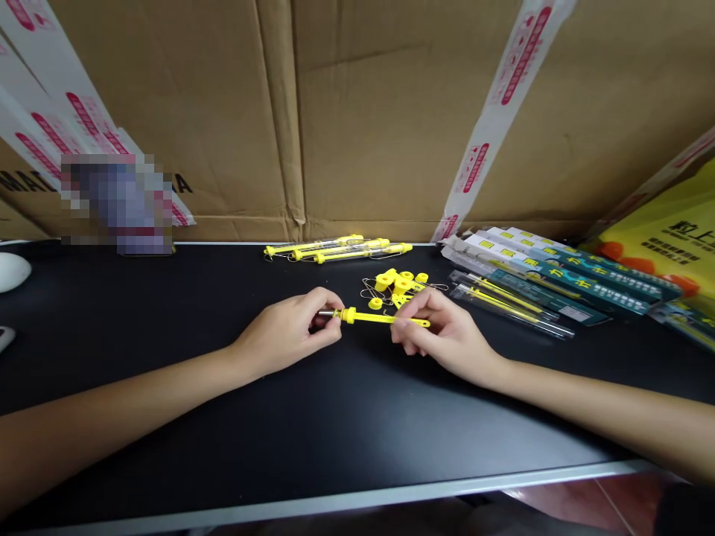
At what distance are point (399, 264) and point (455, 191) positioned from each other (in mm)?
167

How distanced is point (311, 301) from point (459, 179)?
0.32 metres

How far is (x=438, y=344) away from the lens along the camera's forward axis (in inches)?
8.42

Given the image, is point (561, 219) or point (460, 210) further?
point (561, 219)

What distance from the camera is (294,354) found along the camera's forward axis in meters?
0.22

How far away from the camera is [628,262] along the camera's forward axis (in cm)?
41.2

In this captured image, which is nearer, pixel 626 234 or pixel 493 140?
pixel 493 140

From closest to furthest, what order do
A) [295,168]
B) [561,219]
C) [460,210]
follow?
[295,168] → [460,210] → [561,219]

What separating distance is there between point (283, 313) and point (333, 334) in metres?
0.06

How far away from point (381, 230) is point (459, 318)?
10.26 inches

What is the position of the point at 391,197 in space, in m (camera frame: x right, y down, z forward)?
(0.051, -0.143, 0.385)

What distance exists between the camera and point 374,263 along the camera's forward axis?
401 mm

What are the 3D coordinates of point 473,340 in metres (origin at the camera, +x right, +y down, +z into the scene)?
(0.101, 0.086, 0.221)

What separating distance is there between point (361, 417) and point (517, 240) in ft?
1.27

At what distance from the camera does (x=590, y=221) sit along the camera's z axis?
0.49 meters

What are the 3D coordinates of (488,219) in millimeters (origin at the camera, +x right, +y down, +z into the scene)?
(225, -111, 442)

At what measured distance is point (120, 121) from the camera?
249mm

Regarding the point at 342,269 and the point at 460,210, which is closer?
the point at 342,269

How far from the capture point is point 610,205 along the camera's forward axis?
0.46 meters

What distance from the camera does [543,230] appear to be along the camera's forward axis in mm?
486

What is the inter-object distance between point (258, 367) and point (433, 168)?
38.7cm

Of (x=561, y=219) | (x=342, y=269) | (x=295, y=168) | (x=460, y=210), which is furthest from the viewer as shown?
(x=561, y=219)

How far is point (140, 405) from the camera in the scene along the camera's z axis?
0.543ft
